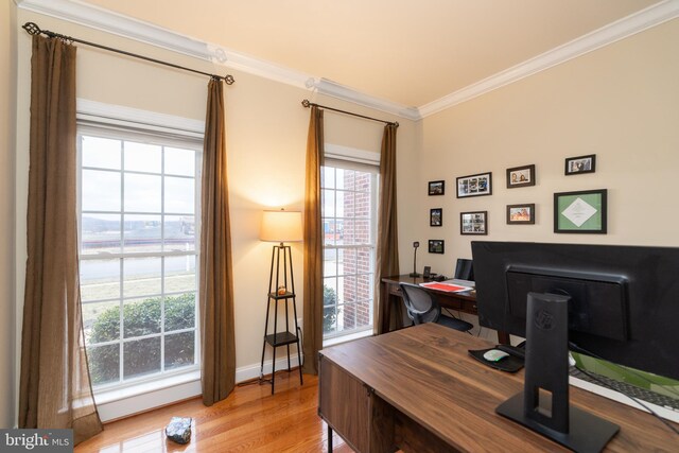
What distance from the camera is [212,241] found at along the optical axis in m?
2.41

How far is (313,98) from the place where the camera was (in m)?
3.10

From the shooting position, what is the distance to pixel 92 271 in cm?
221

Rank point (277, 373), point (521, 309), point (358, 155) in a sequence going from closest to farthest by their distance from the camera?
point (521, 309) → point (277, 373) → point (358, 155)

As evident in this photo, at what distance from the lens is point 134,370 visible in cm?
235

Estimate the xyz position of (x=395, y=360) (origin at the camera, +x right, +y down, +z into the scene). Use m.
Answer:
(0.25, 0.61, 1.39)

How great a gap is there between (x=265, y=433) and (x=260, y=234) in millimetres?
1486

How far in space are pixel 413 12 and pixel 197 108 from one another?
1800 millimetres

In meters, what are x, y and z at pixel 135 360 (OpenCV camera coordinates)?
(-1.58, 1.03, 2.36)

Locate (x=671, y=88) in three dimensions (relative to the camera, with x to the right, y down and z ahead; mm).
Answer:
(2262, -941, 2080)

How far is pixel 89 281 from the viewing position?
2195mm

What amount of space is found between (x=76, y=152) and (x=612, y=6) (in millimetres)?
3805

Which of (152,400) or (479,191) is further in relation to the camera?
(479,191)

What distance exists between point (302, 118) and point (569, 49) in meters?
2.35

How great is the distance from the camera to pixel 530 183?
2801 millimetres

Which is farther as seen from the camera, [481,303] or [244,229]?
[244,229]

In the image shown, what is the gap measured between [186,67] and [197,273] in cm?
168

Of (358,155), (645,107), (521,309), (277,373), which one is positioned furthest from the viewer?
(358,155)

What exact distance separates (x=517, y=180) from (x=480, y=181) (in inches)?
14.8

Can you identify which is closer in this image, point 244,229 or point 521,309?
point 521,309

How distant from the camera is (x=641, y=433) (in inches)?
34.1

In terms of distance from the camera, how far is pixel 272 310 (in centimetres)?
287

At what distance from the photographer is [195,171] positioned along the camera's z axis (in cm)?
258
